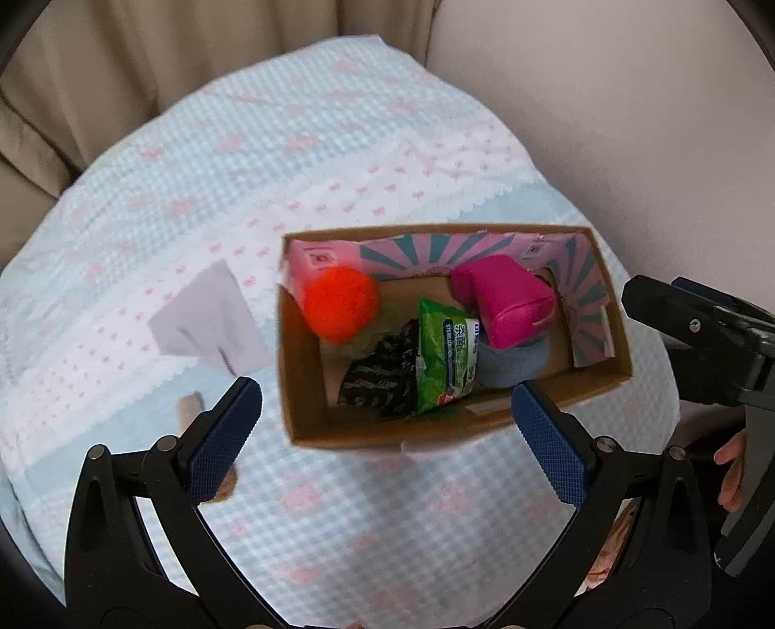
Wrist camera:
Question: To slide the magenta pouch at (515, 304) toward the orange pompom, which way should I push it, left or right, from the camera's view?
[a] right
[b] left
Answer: b

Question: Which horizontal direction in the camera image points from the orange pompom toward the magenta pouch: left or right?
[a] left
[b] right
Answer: b

